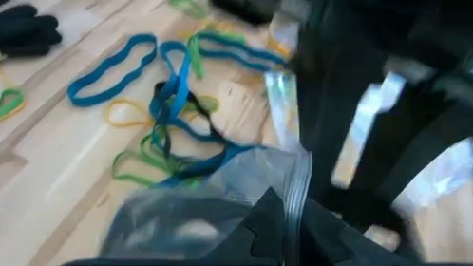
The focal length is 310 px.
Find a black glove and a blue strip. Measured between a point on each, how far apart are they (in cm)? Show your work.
Black glove: at (21, 34), depth ≈ 39.2 cm
Blue strip: at (83, 101), depth ≈ 36.8 cm
Gap across the image ≈ 12.9 cm
Depth gap = 39.2 − 36.8 = 2.4 cm
Straight-line distance = √(gap across the image² + depth gap²) = √(12.9² + 2.4²) = 13.1 cm
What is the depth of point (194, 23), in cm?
51.0
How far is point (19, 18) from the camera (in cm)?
39.7
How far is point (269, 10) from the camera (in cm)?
13.4
